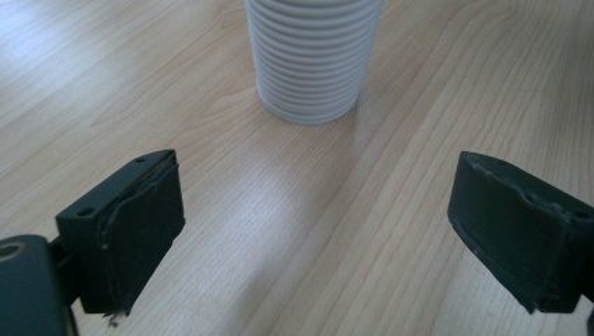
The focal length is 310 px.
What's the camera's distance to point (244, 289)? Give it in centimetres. 15.3 cm
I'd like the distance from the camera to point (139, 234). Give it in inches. 2.9 in
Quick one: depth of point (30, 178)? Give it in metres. 0.181 m
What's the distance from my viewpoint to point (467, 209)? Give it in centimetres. 8.8 cm
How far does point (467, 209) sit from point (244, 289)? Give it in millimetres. 111 mm
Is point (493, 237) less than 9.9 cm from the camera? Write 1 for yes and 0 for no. 1
